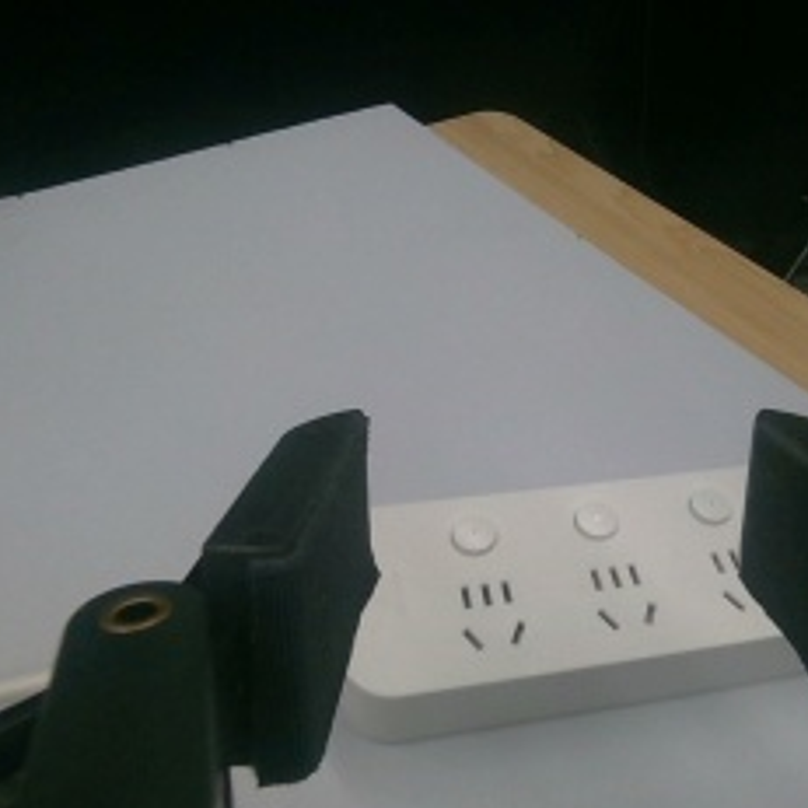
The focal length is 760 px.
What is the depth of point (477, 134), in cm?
56.8
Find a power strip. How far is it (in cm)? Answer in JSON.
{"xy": [561, 603], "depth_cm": 23.3}
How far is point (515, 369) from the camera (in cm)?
35.6
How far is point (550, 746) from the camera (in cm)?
23.4
